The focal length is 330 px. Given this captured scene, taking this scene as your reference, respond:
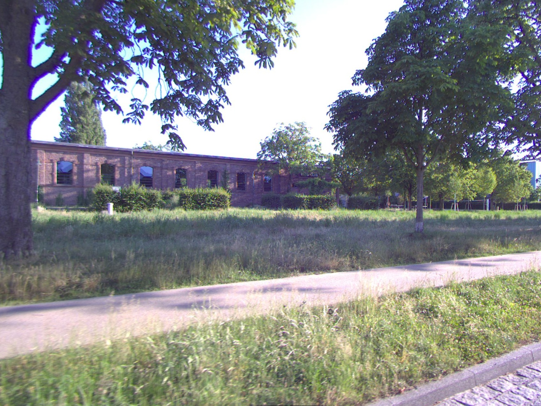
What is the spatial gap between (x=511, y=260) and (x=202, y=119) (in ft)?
29.1

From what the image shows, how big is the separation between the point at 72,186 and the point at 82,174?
1640 millimetres

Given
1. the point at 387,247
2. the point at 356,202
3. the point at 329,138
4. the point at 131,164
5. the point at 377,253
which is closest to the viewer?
the point at 377,253

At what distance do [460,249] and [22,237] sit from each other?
9893 mm

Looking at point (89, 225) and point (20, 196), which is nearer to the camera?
point (20, 196)

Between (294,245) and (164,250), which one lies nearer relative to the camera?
(164,250)

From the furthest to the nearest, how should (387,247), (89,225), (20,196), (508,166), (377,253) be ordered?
(508,166), (89,225), (387,247), (377,253), (20,196)

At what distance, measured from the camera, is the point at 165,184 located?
40.0 meters

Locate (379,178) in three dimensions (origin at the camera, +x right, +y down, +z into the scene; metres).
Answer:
(18.38, -3.91, 54.86)

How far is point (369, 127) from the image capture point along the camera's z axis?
37.6 feet

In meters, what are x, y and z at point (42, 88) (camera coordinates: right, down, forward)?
(-4.16, -2.02, 6.43)

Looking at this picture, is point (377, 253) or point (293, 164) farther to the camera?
point (293, 164)

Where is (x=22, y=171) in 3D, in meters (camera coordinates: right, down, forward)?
(-4.44, -0.55, 6.31)

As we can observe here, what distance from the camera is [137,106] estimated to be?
374 inches

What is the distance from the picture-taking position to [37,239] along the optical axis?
254 inches

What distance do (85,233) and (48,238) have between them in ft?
2.09

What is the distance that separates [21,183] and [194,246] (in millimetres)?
3184

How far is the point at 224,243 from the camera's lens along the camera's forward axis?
7.29 meters

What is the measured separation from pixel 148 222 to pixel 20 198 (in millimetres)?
3910

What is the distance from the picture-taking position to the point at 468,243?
31.1 feet

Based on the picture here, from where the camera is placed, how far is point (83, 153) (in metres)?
39.9

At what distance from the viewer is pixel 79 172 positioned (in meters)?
39.9

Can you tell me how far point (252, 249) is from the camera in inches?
269
